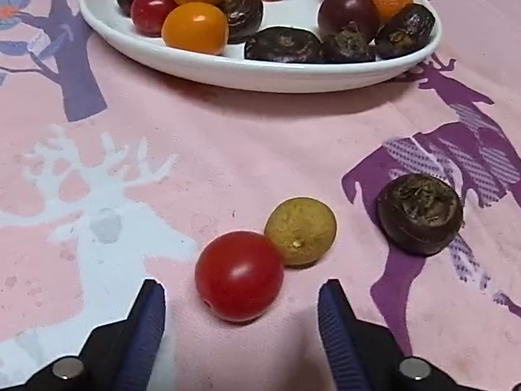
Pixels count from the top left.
Q: Suppose the dark brown fruit seen at column 420, row 214 slid a tiny bit left within the picture. Would its on-screen distance from the yellow-brown longan grow?
A: no
Q: Pushing the white oval plate seen at column 139, row 44 from its right side in the image, would it travel toward the edge or the middle of the photo?
A: the edge
Q: To move the white oval plate seen at column 139, row 44 closer to the middle of the picture, which way would it have to go, right or left?
A: right
Q: Suppose the image is mirrored top-to-bottom; is the dark brown fruit seen at column 420, row 214 then positioned lower in it than the red tomato seen at column 238, row 275?
A: yes
Q: Was the camera aimed too far right to have the dark brown fruit seen at column 420, row 214 centred?
A: no
